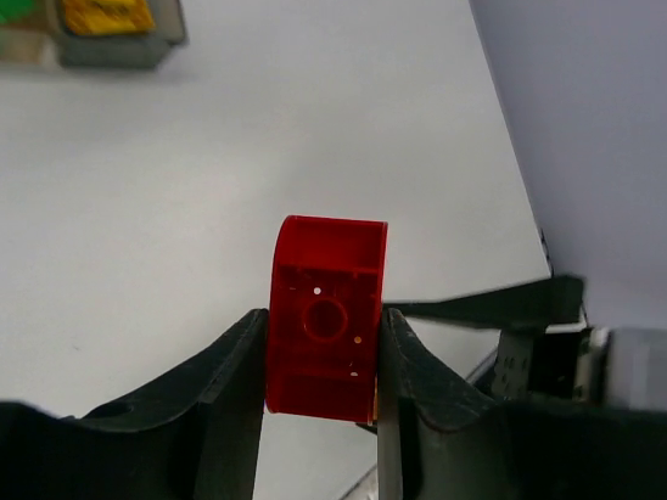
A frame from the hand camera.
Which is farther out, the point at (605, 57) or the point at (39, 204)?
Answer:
point at (605, 57)
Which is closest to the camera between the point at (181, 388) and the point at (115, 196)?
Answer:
point at (181, 388)
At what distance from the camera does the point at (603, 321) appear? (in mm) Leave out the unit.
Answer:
740
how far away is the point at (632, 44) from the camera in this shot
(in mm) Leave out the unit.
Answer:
559
